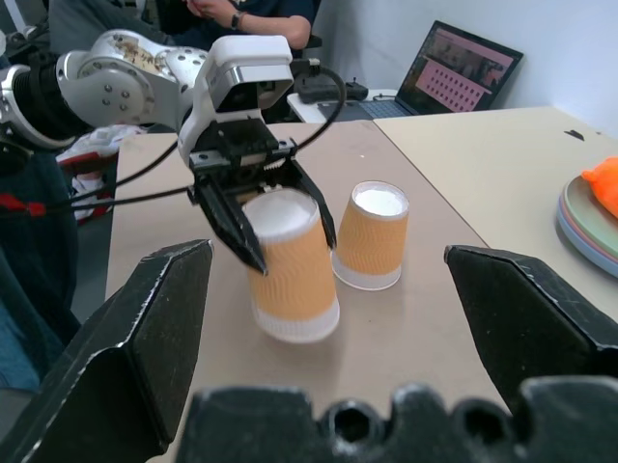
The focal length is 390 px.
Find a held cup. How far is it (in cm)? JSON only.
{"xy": [289, 265], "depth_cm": 25.7}
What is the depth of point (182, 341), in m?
0.076
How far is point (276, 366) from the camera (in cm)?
29.5
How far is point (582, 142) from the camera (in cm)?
66.2
